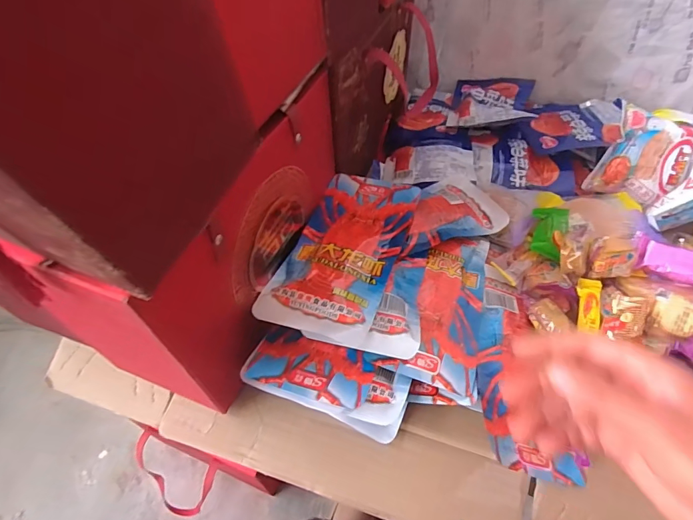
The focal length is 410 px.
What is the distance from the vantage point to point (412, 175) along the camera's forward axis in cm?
51.7

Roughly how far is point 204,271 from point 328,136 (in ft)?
0.651

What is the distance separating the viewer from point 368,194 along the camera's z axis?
1.426 feet

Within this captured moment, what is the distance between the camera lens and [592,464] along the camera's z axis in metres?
0.335

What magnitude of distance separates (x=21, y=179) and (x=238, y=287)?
188 mm

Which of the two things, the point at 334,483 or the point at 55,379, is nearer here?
the point at 334,483

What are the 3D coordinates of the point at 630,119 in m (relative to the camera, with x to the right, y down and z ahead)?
(0.352, -0.174, 0.487)

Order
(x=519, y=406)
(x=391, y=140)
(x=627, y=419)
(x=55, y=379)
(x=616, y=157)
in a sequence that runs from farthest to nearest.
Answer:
1. (x=391, y=140)
2. (x=616, y=157)
3. (x=55, y=379)
4. (x=519, y=406)
5. (x=627, y=419)

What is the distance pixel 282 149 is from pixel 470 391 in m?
0.253

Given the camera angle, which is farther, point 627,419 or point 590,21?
point 590,21

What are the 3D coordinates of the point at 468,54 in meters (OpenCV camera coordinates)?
(0.189, -0.316, 0.619)

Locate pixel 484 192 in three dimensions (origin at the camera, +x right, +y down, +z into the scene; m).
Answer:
(0.163, -0.080, 0.476)

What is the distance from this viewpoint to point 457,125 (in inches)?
21.81

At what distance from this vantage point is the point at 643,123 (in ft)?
1.562

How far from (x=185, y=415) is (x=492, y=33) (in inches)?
24.98

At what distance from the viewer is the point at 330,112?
15.56 inches

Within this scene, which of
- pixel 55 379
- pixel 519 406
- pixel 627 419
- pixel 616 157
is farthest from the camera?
pixel 616 157

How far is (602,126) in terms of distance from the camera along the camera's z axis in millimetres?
536

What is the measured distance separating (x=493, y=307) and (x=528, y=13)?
438 mm

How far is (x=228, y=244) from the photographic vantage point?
29.2cm

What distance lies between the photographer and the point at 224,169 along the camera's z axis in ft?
0.860

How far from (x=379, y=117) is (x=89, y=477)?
83.6cm

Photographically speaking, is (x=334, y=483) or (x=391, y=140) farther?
(x=391, y=140)
